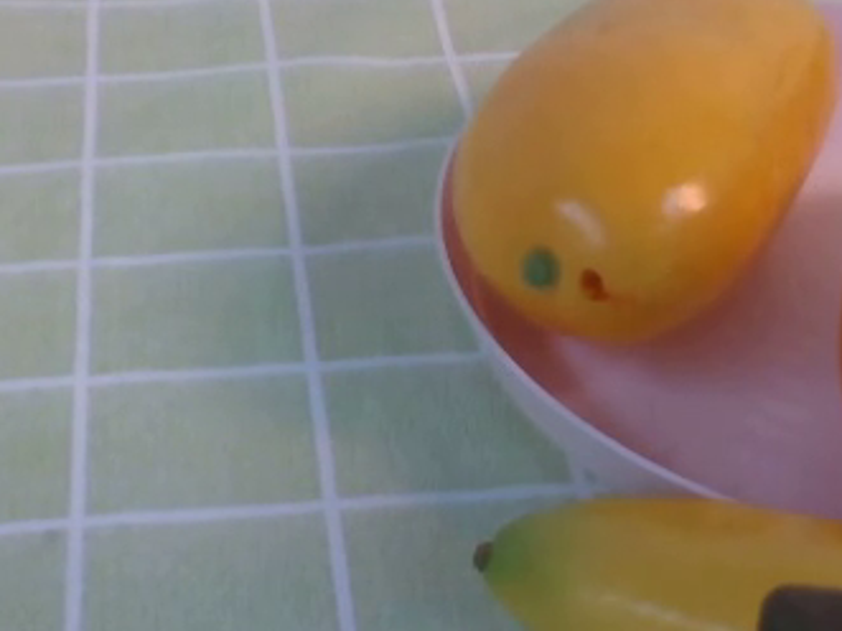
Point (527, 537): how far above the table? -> 2.5 cm
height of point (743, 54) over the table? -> 6.2 cm
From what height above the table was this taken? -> 21.1 cm
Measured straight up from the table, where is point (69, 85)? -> 0.0 cm
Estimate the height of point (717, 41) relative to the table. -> 6.4 cm
